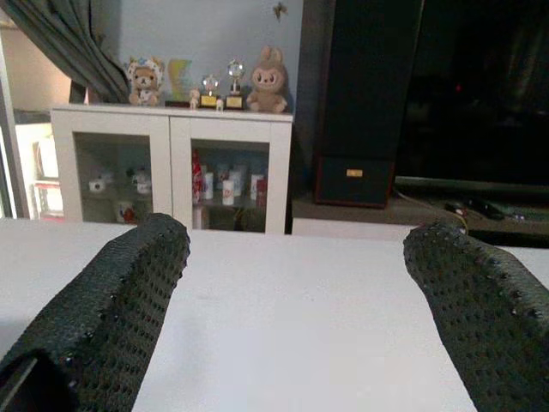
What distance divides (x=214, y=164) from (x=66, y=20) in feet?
2.35

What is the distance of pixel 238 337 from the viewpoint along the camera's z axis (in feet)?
1.06

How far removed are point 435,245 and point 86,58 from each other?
4.659 feet

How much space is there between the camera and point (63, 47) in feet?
3.92

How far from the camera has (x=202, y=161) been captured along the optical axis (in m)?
1.08

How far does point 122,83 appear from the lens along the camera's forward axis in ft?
4.12

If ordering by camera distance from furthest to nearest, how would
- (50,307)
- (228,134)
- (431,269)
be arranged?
1. (228,134)
2. (431,269)
3. (50,307)

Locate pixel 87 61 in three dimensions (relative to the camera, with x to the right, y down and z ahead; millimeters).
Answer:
(-654, -505, 1214)

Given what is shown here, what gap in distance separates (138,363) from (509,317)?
7.5 cm

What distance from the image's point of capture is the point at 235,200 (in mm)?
1096

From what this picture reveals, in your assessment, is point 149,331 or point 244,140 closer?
point 149,331

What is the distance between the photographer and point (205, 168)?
43.15 inches

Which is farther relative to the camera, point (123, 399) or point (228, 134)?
point (228, 134)

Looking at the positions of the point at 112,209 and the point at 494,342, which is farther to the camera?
the point at 112,209

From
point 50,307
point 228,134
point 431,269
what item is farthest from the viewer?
point 228,134

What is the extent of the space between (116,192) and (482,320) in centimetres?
117.0

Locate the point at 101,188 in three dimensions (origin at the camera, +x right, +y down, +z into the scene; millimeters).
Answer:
(-545, -52, 1102)

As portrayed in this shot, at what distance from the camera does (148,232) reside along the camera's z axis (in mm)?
88

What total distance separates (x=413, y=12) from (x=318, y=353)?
3.004 feet

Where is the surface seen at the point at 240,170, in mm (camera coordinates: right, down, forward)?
(-102, -108, 1094)

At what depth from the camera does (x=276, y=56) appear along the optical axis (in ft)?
3.92

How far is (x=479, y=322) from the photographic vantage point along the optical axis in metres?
0.07

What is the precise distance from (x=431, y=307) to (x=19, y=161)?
170.2 centimetres
